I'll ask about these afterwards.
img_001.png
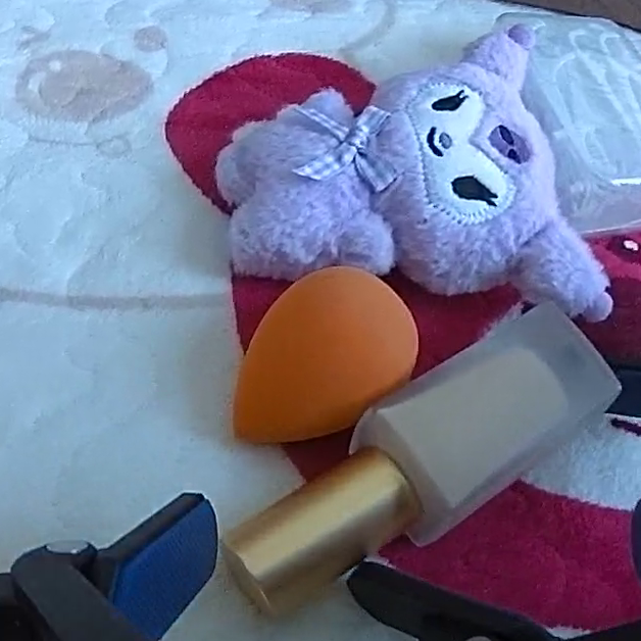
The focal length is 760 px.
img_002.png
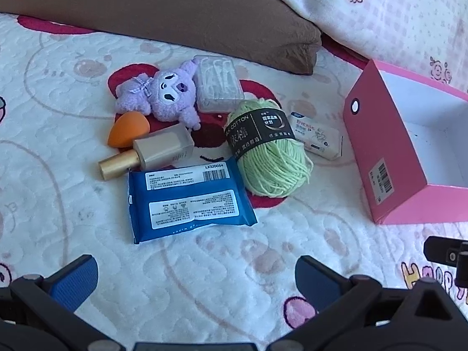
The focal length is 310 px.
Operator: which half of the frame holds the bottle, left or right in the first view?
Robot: right
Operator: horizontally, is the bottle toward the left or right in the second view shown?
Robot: left
